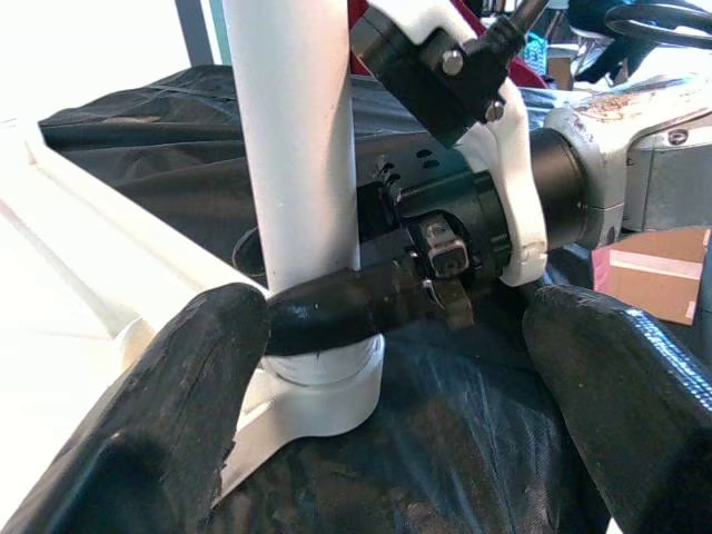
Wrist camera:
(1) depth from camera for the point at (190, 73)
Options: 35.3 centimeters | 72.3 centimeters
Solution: 72.3 centimeters
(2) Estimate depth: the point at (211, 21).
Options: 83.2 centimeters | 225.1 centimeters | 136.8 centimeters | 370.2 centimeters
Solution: 83.2 centimeters
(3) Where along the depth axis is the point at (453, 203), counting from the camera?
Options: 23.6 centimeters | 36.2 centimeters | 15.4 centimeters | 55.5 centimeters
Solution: 15.4 centimeters
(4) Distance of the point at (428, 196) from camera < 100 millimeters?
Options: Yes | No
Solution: No
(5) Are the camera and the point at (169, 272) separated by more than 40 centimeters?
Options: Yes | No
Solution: No
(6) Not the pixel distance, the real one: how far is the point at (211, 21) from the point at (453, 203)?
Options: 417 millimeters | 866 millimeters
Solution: 866 millimeters
